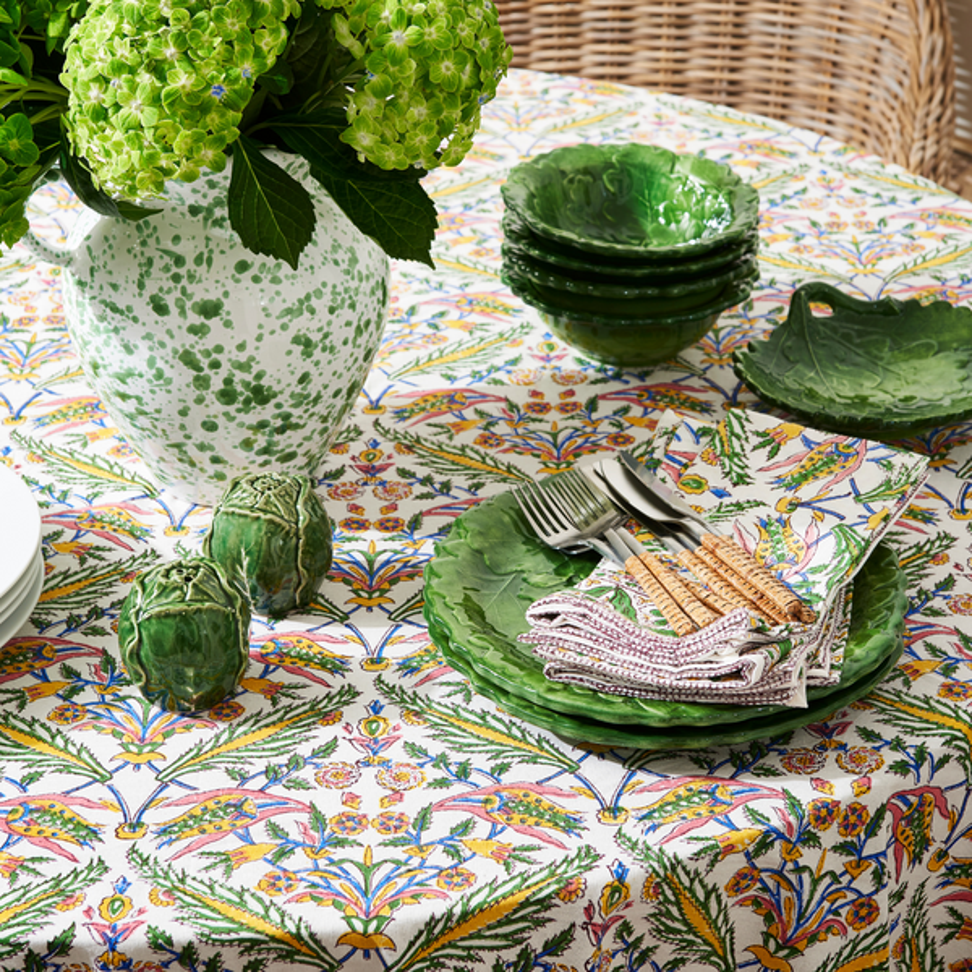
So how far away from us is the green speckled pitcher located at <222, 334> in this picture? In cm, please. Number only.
104

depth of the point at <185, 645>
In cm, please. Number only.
95

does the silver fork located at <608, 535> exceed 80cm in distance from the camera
yes

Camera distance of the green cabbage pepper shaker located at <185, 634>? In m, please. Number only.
0.95

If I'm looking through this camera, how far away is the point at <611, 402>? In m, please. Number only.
1.29

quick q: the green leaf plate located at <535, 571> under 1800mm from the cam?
yes

